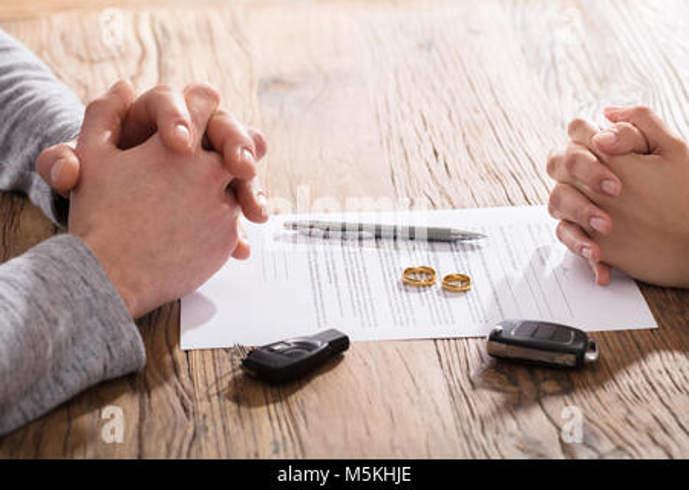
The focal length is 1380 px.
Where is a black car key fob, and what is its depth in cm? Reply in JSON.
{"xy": [294, 356], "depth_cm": 82.1}
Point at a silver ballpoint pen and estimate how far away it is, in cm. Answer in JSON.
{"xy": [383, 231], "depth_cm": 95.7}
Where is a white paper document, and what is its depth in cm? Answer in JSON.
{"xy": [397, 308], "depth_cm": 88.0}
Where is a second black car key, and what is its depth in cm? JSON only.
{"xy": [542, 343], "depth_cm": 82.2}
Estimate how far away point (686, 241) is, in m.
0.91
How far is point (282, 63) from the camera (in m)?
1.25
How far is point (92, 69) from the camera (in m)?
1.24
